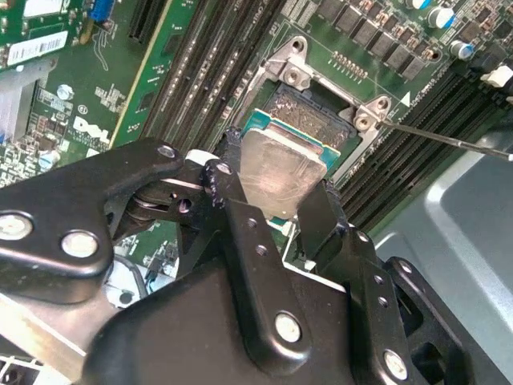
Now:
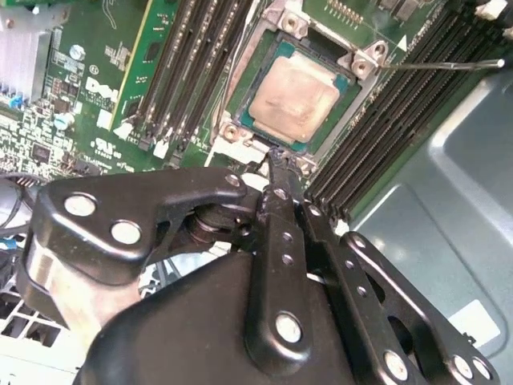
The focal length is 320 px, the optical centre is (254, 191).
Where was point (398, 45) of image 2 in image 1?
[402, 100]
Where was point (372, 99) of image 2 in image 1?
[372, 151]
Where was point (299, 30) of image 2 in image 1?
[301, 82]
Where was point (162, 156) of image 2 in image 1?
hidden
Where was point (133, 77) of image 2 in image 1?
[125, 126]
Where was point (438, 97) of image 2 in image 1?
[438, 151]
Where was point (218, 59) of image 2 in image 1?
[215, 107]
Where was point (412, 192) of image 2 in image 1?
[407, 243]
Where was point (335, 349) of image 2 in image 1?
on the gripper
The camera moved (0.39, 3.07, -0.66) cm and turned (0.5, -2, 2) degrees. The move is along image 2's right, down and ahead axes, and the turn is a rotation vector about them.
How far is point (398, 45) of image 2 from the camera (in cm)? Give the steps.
In image 1: (402, 100)
Lens distortion: small
Corrected for the turn = (402, 100) rotated by (-0.5, 2, -2) degrees = (412, 96)
Parallax in y = 96 - 45 = 51 px
Pixels from centre = 96 - 191 = -95 px
Depth = (focal length * move down - pixels from centre * move ahead) / parallax = (320 * 3.07 - (-95) * (-0.66)) / 51 = (982.4 - 62.7) / 51 = 919.7 / 51 = 18.0 cm
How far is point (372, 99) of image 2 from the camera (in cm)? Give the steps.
In image 1: (372, 151)
Lens distortion: small
Corrected for the turn = (372, 151) rotated by (-0.5, 2, -2) degrees = (383, 149)
Parallax in y = 149 - 99 = 50 px
Pixels from centre = 149 - 191 = -42 px
Depth = (focal length * move down - pixels from centre * move ahead) / parallax = (320 * 3.07 - (-42) * (-0.66)) / 50 = (982.4 - 27.72) / 50 = 954.68 / 50 = 19.1 cm
